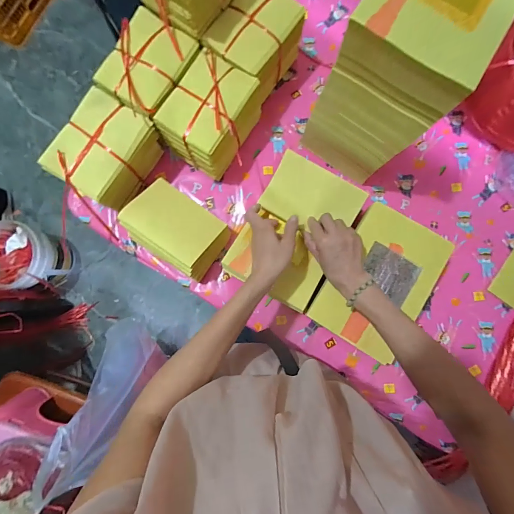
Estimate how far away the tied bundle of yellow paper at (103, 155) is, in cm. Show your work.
Edges: (65, 124), (146, 178)
Actual size ≈ 18.2 cm
Apparent size = √((146 − 65)² + (178 − 124)²) = 97 px
Focal length ≈ 310 px
Depth = focal length × actual size ÷ apparent size = 310 × 18.2 ÷ 97 = 58.2 cm
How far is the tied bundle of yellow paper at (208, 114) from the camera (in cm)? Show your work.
Edges: (240, 70), (183, 159)
Actual size ≈ 20.7 cm
Apparent size = √((240 − 183)² + (159 − 70)²) = 106 px
Depth = focal length × actual size ÷ apparent size = 310 × 20.7 ÷ 106 = 60.5 cm
